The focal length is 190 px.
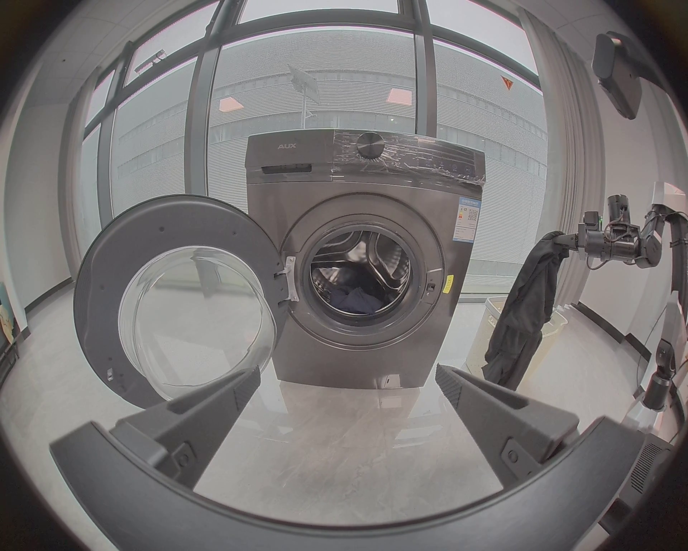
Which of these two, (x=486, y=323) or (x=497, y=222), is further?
(x=497, y=222)

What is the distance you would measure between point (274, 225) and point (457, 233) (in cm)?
45.6

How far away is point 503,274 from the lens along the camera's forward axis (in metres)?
1.301

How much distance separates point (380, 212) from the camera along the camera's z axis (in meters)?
0.417

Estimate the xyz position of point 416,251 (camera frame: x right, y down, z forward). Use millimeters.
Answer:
(183, -57, 448)

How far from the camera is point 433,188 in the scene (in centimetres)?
37.7

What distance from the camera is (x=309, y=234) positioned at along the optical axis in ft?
1.462

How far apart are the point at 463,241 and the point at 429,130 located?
0.835m

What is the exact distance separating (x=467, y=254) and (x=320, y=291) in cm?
46.4

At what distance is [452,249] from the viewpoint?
43.1 centimetres

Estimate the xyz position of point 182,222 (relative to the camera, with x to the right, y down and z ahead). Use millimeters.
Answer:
(-253, -81, 231)

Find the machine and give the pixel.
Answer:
[365,258]

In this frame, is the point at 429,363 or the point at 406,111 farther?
the point at 406,111

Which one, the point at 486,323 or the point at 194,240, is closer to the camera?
the point at 194,240

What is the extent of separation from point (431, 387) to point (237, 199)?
1526 mm

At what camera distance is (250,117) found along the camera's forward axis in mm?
900

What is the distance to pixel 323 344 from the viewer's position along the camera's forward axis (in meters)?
0.563

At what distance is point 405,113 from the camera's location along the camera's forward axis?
87.4 centimetres
